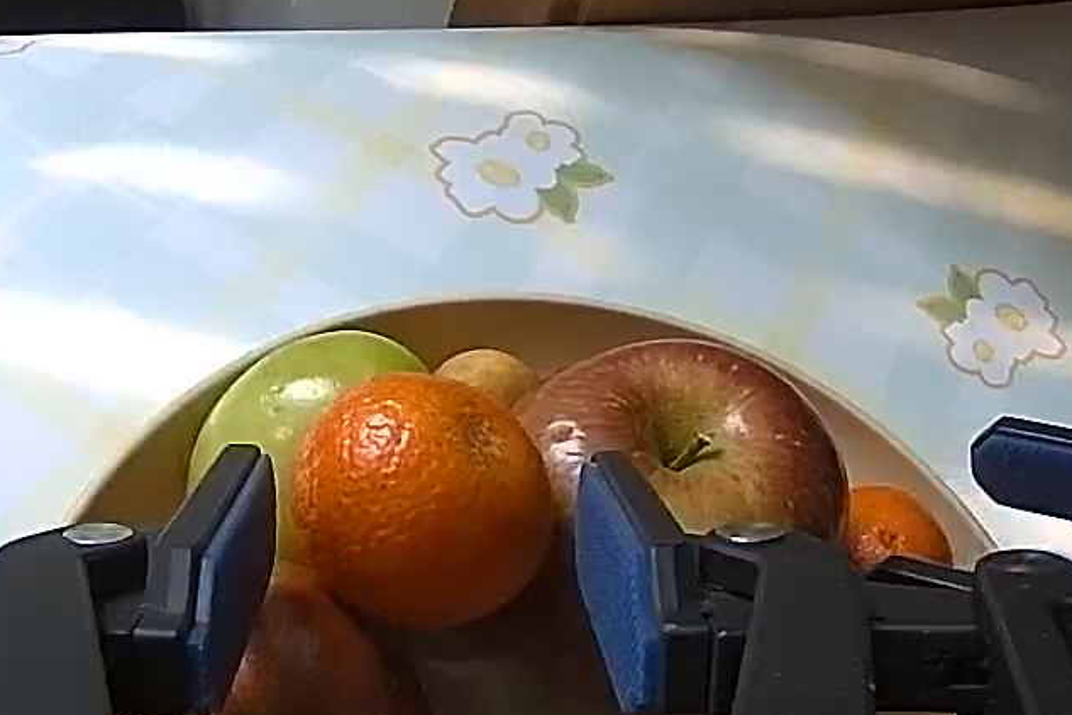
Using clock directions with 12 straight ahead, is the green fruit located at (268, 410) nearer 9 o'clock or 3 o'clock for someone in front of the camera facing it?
3 o'clock
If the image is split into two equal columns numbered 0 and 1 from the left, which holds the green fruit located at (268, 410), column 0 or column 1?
Column 0
